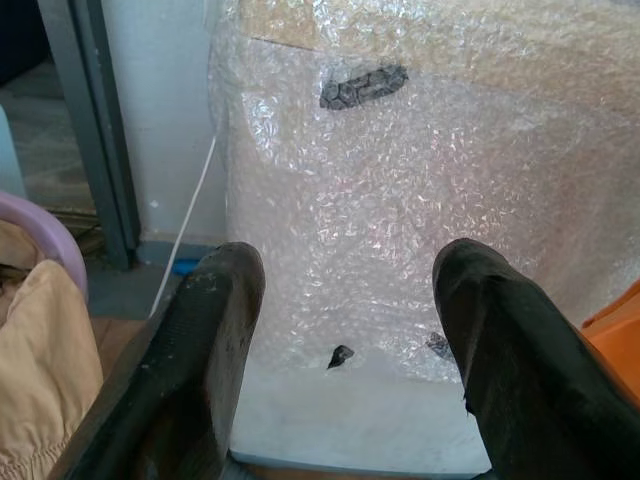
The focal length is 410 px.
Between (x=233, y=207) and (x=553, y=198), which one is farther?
(x=233, y=207)

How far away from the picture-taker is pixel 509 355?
2.58 inches

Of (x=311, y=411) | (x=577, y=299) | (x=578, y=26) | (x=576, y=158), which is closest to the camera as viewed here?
(x=578, y=26)

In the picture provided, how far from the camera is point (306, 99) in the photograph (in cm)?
25.7

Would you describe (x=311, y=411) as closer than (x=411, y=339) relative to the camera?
No

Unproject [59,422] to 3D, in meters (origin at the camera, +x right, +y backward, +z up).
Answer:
(-0.153, -0.233, -0.106)

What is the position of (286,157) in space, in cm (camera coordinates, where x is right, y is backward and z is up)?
(-2.6, -28.1, 5.6)

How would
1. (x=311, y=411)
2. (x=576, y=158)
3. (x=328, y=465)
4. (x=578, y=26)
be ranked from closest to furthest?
(x=578, y=26) < (x=576, y=158) < (x=311, y=411) < (x=328, y=465)

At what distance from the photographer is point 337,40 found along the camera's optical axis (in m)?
0.237

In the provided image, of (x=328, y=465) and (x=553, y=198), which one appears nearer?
(x=553, y=198)

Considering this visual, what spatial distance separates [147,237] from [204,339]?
3.491 feet

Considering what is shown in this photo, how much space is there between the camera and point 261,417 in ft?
2.006

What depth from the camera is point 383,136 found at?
0.266m

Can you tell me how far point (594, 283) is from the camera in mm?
317

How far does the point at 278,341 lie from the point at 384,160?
200 mm

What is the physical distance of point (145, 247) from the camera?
1037 mm

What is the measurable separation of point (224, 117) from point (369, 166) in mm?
118

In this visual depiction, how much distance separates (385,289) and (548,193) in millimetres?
138

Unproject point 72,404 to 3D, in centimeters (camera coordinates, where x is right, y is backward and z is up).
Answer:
(-15.3, -24.5, -10.1)

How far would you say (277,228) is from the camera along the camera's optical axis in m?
0.317

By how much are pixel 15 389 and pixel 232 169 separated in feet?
0.650

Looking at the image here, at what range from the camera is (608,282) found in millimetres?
318

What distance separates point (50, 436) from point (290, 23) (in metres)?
0.272
